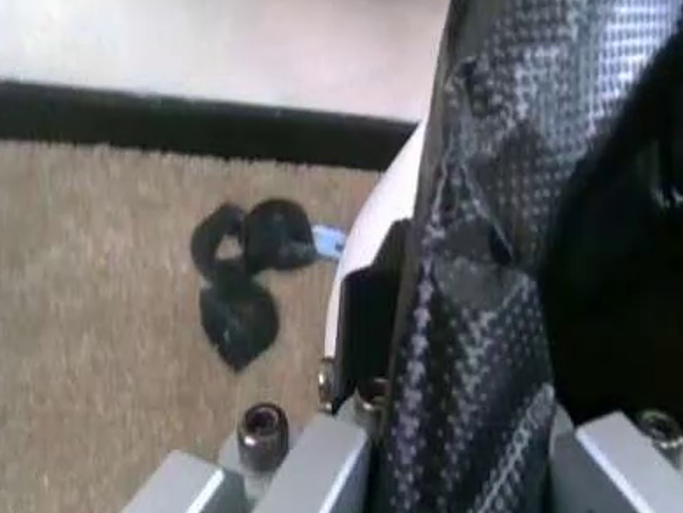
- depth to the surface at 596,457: 7cm.
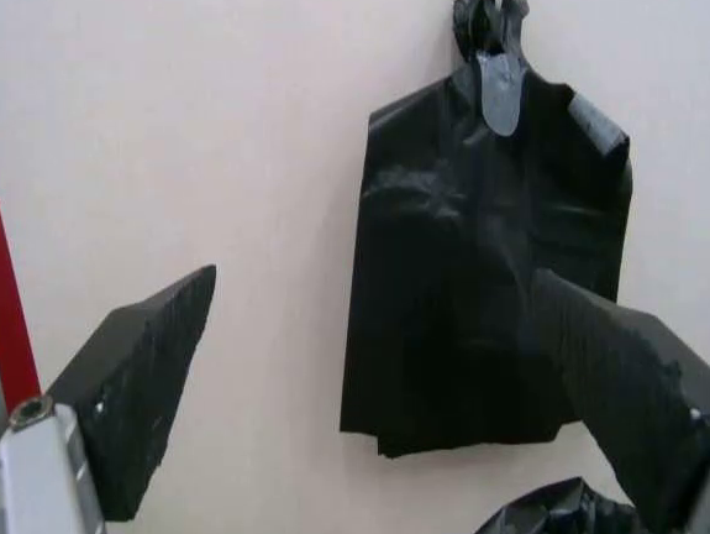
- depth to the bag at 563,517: 36cm.
